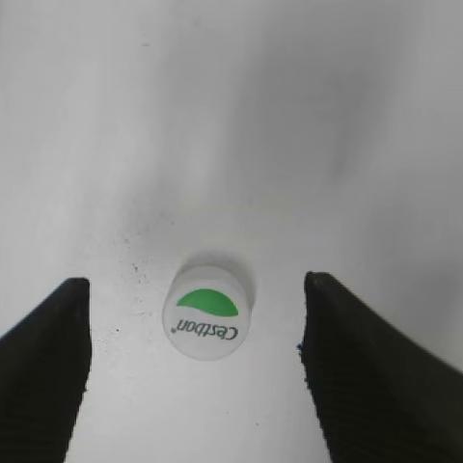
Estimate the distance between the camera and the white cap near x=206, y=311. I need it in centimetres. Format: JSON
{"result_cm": 16.3}
